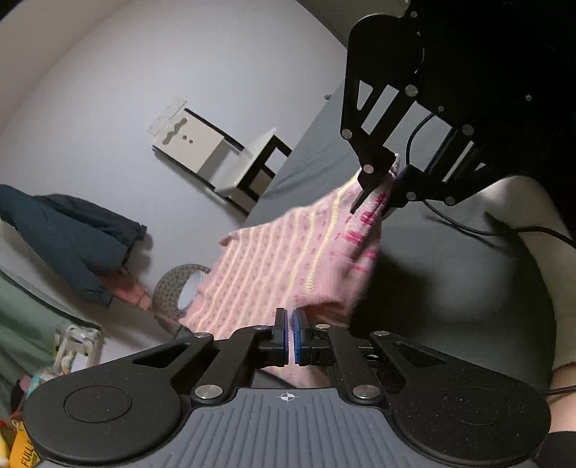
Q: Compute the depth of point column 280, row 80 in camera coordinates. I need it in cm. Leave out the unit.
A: 179
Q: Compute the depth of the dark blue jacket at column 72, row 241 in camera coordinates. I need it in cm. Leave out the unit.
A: 96
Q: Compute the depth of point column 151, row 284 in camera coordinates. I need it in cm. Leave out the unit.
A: 159
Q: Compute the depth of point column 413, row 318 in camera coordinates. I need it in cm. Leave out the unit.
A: 24
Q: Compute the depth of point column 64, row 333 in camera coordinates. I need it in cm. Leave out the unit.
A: 87
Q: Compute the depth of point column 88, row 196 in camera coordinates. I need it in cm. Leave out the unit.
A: 128
